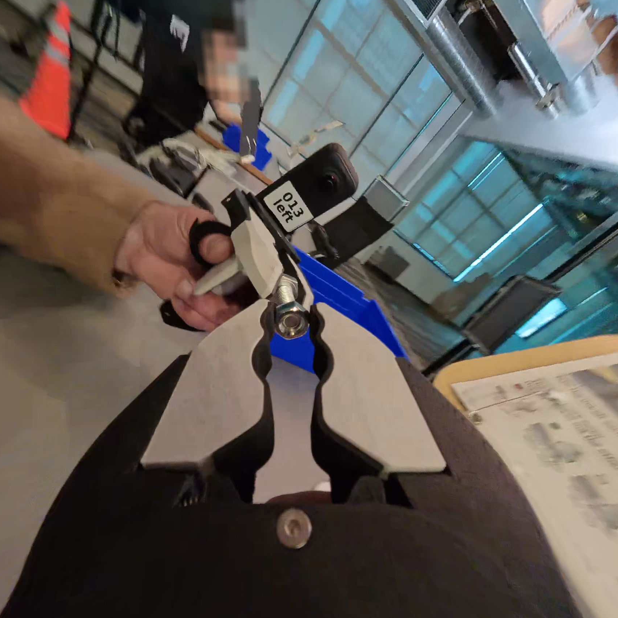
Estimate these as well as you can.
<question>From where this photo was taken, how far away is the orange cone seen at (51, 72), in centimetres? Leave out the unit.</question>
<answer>189.9</answer>
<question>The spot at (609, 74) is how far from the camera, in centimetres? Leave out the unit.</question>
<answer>319.4</answer>
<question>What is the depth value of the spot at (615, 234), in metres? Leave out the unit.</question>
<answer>1.485</answer>
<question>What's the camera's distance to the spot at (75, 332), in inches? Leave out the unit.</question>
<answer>10.3</answer>
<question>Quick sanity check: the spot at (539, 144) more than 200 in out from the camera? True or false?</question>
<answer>False</answer>
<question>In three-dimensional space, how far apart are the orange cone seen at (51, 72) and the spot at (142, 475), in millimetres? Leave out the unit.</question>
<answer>2940</answer>
